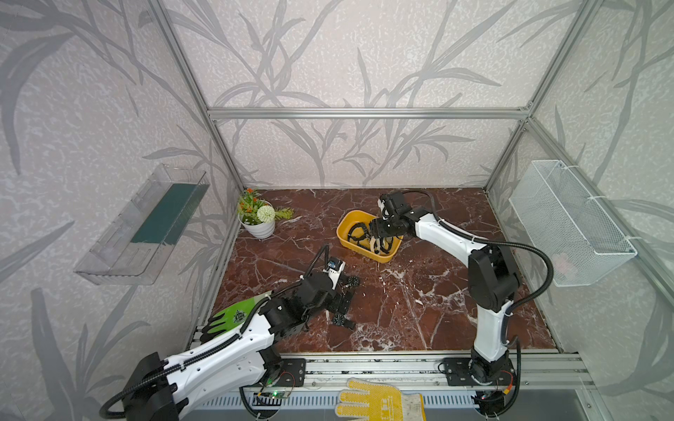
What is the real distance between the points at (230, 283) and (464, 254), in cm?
80.4
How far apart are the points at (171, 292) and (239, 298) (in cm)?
20.1
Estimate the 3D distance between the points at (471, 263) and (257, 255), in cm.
78.5
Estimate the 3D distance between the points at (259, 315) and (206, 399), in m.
0.183
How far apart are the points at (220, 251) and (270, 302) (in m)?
0.621
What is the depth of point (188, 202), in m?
0.692
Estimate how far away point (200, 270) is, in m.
0.947
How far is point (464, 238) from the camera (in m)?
0.567
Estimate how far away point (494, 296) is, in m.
0.513
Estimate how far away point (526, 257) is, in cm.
100.9
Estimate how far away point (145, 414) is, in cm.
39.8
